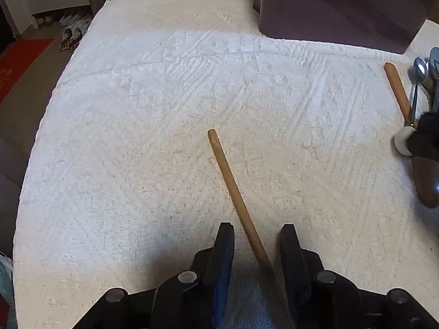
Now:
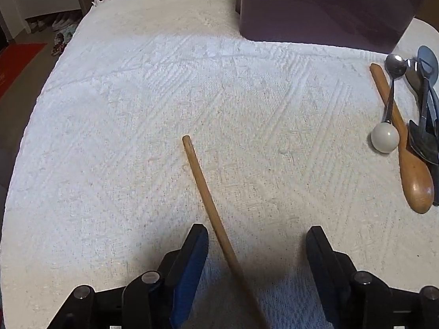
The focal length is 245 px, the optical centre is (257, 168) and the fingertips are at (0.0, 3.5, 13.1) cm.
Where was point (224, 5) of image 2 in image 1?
[242, 2]
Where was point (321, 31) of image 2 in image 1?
[338, 31]
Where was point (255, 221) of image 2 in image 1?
[281, 213]
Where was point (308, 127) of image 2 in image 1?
[329, 123]
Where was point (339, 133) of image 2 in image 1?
[358, 129]
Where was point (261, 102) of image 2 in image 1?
[283, 98]
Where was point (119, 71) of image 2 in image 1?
[139, 64]
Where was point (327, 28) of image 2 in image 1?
[344, 28]
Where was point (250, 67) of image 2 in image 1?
[272, 63]
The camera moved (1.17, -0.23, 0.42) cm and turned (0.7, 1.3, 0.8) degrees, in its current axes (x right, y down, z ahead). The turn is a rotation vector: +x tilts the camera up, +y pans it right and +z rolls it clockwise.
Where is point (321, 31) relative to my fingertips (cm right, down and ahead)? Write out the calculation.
In image 1: (338, 31)
Lens distortion: too large to triangulate
Depth ≈ 19.9 cm
Right of the camera ≈ 6.0 cm
Down from the camera ≈ -12.9 cm
From the fingertips = (right, down, depth) - fingertips = (6.0, -12.9, 19.9) - (0.0, 3.5, 13.1) = (6.0, -16.4, 6.8) cm
Between the fingers? no
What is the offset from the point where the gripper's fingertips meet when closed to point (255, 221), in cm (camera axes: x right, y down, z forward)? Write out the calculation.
In image 1: (281, 213)
Lens distortion: small
With the camera's turn undone = (281, 213) rotated by (-0.7, -1.3, -0.8) degrees = (276, 216)
Disparity in x = 276 - 255 = 21 px
Pixels from centre = 276 - 257 = 19 px
Depth = (focal length · move right - pixels from centre · move ahead) / disparity = (245 · 1.17 - 19 · 0.42) / 21 = (286.65 - 7.98) / 21 = 278.67 / 21 = 13.3 cm
Right of the camera = (x - centre x) · depth / focal length = (255 - 257) · 13.3 / 245 = -0.1 cm
Down from the camera = (y - centre y) · depth / focal length = (221 - 168) · 13.3 / 245 = 2.9 cm
From the fingertips = (right, down, depth) - fingertips = (-0.1, 2.9, 13.3) - (0.0, 3.5, 13.1) = (-0.1, -0.6, 0.2) cm
Between the fingers? yes
